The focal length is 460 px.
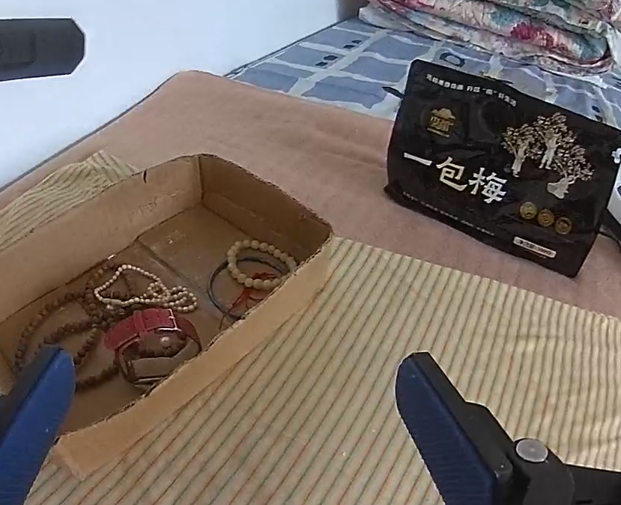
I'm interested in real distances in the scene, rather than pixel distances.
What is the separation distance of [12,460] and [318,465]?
231mm

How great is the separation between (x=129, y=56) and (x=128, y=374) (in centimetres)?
48.6

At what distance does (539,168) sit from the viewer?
403 millimetres

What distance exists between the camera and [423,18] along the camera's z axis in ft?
3.427

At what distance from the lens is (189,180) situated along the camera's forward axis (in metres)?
0.422

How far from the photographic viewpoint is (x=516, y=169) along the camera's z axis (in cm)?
41.7

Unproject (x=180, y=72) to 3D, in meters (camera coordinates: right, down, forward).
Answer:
(-0.204, -0.293, 0.686)

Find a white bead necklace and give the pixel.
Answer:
[144, 292]

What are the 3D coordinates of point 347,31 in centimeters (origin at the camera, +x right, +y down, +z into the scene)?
(11.0, -54.6, 106.2)

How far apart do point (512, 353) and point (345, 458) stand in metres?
0.164

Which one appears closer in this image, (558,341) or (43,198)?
(558,341)

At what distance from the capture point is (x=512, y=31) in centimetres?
97.2

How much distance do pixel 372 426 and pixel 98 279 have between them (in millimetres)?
252

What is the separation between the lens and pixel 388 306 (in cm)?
37.7

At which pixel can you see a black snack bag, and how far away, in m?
(503,183), 0.426 m

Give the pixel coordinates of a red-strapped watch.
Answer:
[151, 334]

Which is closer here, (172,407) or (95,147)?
(172,407)

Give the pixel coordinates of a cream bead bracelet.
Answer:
(260,258)

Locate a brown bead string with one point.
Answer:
[54,342]

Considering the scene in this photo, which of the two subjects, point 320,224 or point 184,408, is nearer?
point 184,408

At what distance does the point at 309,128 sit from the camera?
23.69 inches

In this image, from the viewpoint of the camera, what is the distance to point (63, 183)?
1.537 feet

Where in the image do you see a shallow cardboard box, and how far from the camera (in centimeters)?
[287,296], 32.5 centimeters
